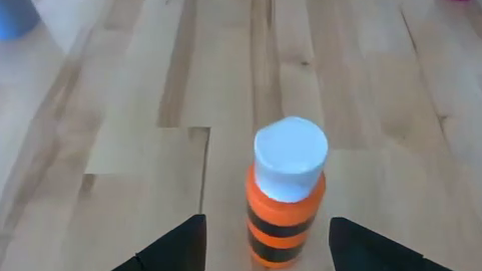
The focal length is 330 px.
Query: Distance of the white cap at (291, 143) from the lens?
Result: From the viewpoint of this photo, the white cap at (291, 143) is 11.7cm away.
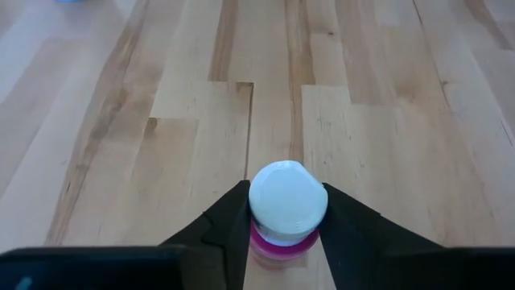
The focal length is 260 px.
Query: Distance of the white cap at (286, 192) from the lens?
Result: From the viewpoint of this photo, the white cap at (286, 192) is 8.7cm away.
